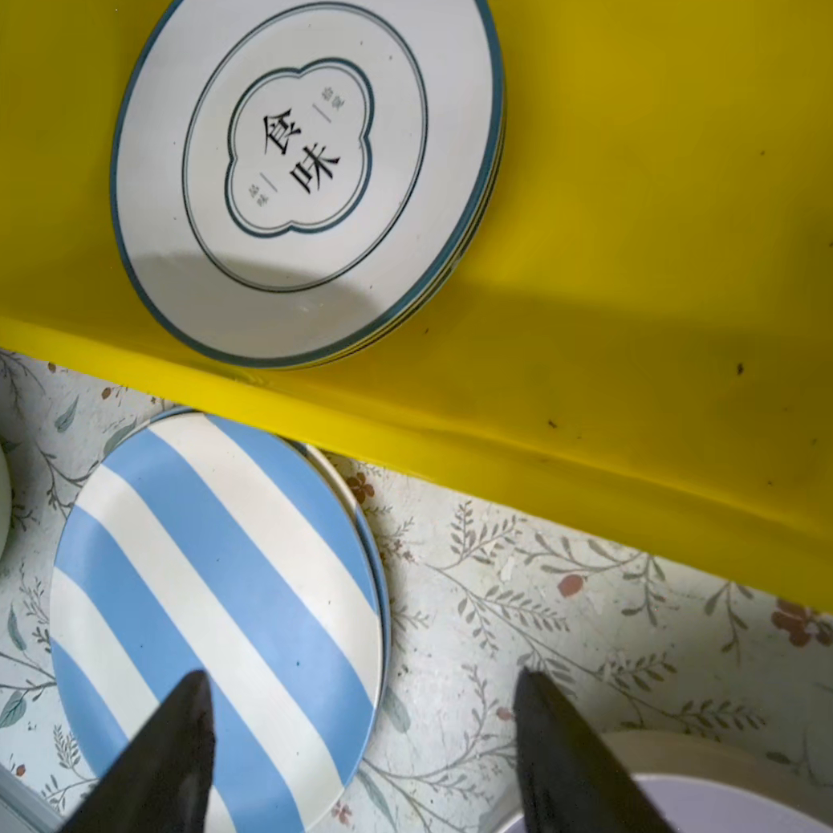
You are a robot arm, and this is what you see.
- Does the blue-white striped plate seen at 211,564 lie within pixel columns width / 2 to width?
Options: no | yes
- no
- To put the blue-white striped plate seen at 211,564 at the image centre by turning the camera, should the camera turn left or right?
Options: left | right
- left
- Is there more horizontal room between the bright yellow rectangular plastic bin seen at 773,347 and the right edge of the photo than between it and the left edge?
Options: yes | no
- no
